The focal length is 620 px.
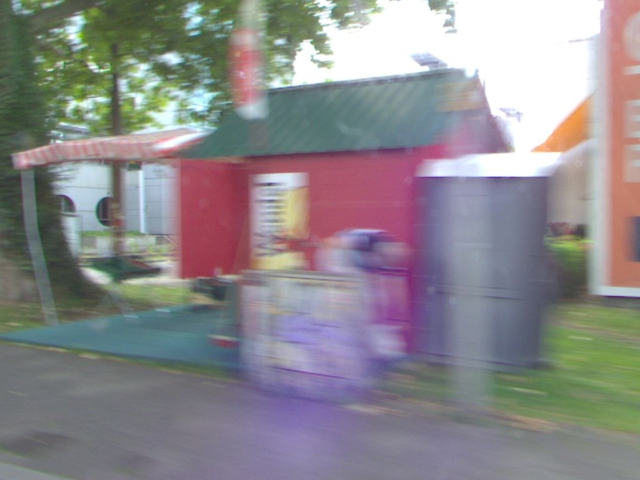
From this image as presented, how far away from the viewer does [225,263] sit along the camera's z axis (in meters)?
7.37

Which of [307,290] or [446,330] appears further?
[446,330]

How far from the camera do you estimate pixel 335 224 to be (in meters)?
6.69

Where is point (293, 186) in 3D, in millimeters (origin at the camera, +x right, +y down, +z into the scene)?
(-270, -573, 7046)

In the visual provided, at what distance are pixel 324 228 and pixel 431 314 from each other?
1.48 m

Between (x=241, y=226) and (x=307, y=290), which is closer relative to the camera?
(x=307, y=290)

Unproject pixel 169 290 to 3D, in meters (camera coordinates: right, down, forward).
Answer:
(-3.18, 1.04, 14.11)

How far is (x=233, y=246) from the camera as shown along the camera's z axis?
745 cm

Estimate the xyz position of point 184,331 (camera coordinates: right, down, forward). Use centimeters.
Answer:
(-161, 107, 790)

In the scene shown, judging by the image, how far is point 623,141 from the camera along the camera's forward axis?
10477 millimetres

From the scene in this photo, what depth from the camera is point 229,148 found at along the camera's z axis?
7533mm

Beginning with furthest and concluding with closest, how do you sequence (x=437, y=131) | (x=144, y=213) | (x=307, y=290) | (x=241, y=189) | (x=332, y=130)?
(x=144, y=213)
(x=241, y=189)
(x=332, y=130)
(x=437, y=131)
(x=307, y=290)

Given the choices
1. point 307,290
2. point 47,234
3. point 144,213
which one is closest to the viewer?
point 307,290

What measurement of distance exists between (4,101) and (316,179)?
5.00m

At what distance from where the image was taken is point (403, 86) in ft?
24.2

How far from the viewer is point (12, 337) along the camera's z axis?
792cm

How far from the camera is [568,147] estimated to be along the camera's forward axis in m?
22.7

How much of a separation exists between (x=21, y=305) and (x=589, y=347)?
26.2 feet

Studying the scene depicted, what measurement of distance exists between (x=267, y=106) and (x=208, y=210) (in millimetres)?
1845

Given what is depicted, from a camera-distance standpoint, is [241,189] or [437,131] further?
[241,189]

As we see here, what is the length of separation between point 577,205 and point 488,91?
64.0ft

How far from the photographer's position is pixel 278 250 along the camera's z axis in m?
7.16

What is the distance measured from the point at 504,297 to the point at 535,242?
1.94ft
